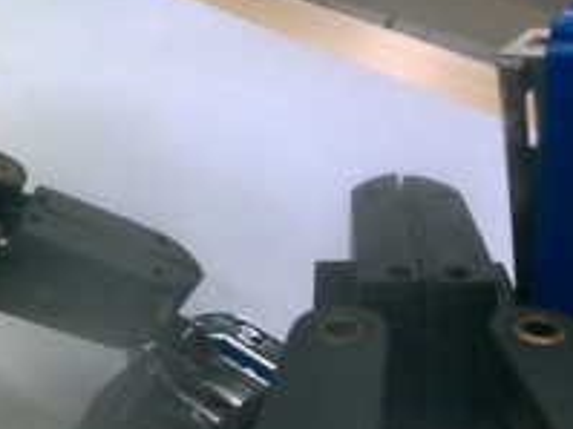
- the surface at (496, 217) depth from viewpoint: 236 millimetres
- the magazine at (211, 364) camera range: 156 millimetres
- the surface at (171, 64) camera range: 320 millimetres
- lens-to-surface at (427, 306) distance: 78 millimetres
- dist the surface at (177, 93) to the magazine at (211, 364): 173 millimetres
